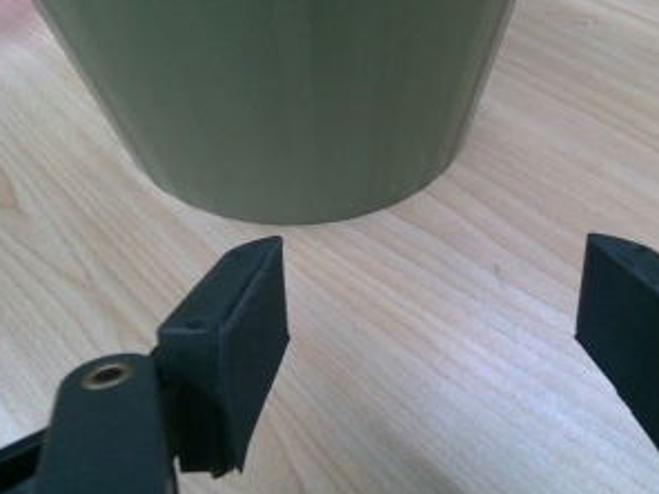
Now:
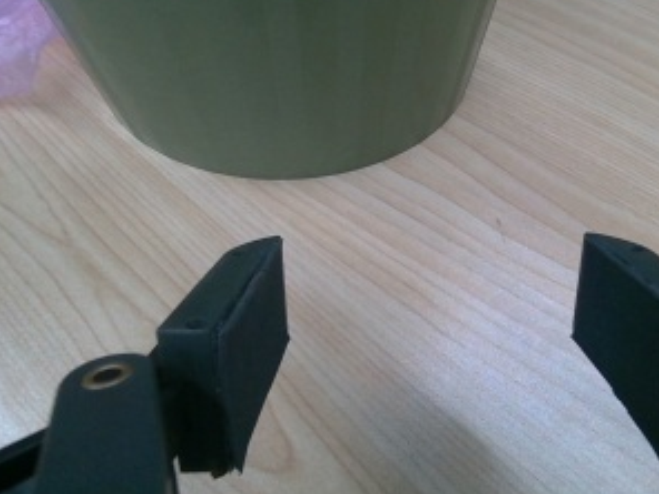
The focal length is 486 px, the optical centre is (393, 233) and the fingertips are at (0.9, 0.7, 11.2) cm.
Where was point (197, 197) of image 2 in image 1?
[212, 243]
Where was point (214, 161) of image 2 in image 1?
[227, 203]
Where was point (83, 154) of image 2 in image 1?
[105, 200]
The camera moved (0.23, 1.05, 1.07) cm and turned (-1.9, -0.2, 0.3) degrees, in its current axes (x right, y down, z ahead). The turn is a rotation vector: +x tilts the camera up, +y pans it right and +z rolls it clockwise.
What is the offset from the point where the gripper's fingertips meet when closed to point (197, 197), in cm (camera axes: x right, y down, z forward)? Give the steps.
In image 1: (212, 243)
Lens distortion: small
Without the rotation = (212, 243) rotated by (1.9, 0.2, -0.3) degrees = (214, 228)
Shift in y = 228 − 197 = 31 px
Pixels from centre = 228 − 233 = -5 px
Depth = (focal length × move down − pixels from centre × move ahead) ÷ shift = (486 × 1.05 − (-5) × 1.07) ÷ 31 = (510.3 − (-5.35)) ÷ 31 = 515.65 ÷ 31 = 16.6 cm
Right of the camera = (x − centre x) × depth ÷ focal length = (197 − 393) × 16.6 ÷ 486 = -6.7 cm
Down from the camera = (y − centre y) × depth ÷ focal length = (197 − 233) × 16.6 ÷ 486 = -1.2 cm
Offset = (right, down, depth) − fingertips = (-6.7, -1.2, 16.6) − (0.9, 0.7, 11.2) = (-7.6, -1.9, 5.4) cm
Between the fingers? no
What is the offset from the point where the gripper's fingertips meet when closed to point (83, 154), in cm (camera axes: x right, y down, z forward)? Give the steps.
In image 1: (105, 200)
Lens distortion: small
Without the rotation = (105, 200) rotated by (1.9, 0.2, -0.3) degrees = (106, 185)
Shift in y = 185 − 154 = 31 px
Pixels from centre = 185 − 233 = -48 px
Depth = (focal length × move down − pixels from centre × move ahead) ÷ shift = (486 × 1.05 − (-48) × 1.07) ÷ 31 = (510.3 − (-51.36)) ÷ 31 = 561.66 ÷ 31 = 18.1 cm
Right of the camera = (x − centre x) × depth ÷ focal length = (83 − 393) × 18.1 ÷ 486 = -11.5 cm
Down from the camera = (y − centre y) × depth ÷ focal length = (154 − 233) × 18.1 ÷ 486 = -2.9 cm
Offset = (right, down, depth) − fingertips = (-11.5, -2.9, 18.1) − (0.9, 0.7, 11.2) = (-12.4, -3.6, 6.9) cm
Between the fingers? no
